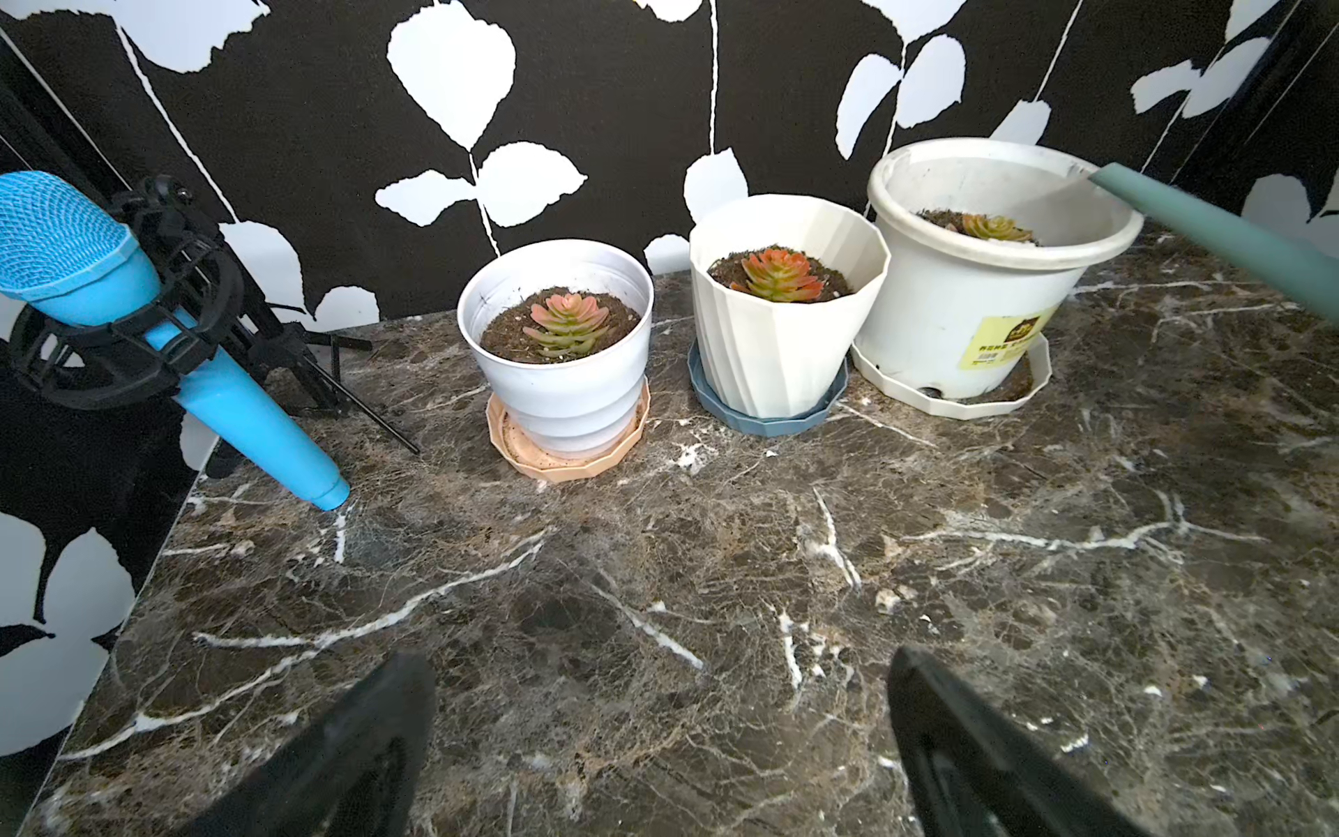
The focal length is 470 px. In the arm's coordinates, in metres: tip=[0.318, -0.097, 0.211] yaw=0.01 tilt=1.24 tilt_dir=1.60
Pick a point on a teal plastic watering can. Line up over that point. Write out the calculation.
Teal plastic watering can: pixel (1197, 222)
Where the gripper would land: (679, 804)
Error right in the image ≈ 0.311 m
Error up in the image ≈ 0.229 m
Image right, in the arm's axes = (cos(yaw), sin(yaw)) = (cos(0.01), sin(0.01)) = (1.000, 0.010)
Image up, in the arm's axes = (-sin(yaw), cos(yaw)) = (-0.010, 1.000)
Move = error right * image right + error up * image up = 0.311 * (1.000, 0.010) + 0.229 * (-0.010, 1.000) = (0.309, 0.232) m
Goal = tip + move = (0.318, -0.097) + (0.309, 0.232) = (0.627, 0.135) m
Distance to move = sqrt(0.309^2 + 0.232^2) = 0.386 m
Already lined up (within 0.02 m)? 0.386 >= 0.02, so no
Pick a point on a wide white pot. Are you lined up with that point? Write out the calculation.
Wide white pot: pixel (569, 402)
Where the gripper would land: (679, 804)
Error right in the image ≈ -0.062 m
Error up in the image ≈ 0.181 m
Image right, in the arm's axes = (cos(yaw), sin(yaw)) = (cos(0.01), sin(0.01)) = (1.000, 0.010)
Image up, in the arm's axes = (-sin(yaw), cos(yaw)) = (-0.010, 1.000)
Move = error right * image right + error up * image up = -0.062 * (1.000, 0.010) + 0.181 * (-0.010, 1.000) = (-0.064, 0.180) m
Goal = tip + move = (0.318, -0.097) + (-0.064, 0.180) = (0.254, 0.083) m
Distance to move = sqrt((-0.064)^2 + 0.180^2) = 0.191 m
Lined up (within 0.02 m)? 0.191 >= 0.02, so no
